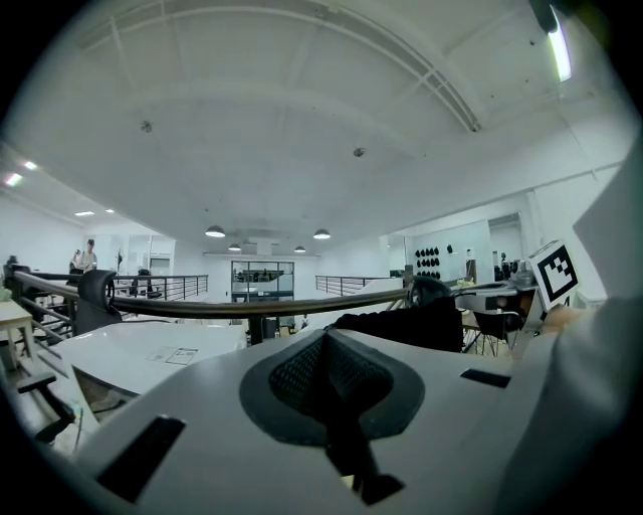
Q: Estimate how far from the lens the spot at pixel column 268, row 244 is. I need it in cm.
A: Roughly 590.1 cm
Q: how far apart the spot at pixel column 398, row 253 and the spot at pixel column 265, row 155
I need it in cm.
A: Roughly 440.3 cm
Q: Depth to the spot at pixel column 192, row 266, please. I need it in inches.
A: Roughly 181.5 in
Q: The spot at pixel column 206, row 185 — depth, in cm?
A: Roughly 277.6 cm
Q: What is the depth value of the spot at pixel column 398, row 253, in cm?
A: Roughly 448.0 cm
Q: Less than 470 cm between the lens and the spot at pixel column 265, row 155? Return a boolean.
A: True
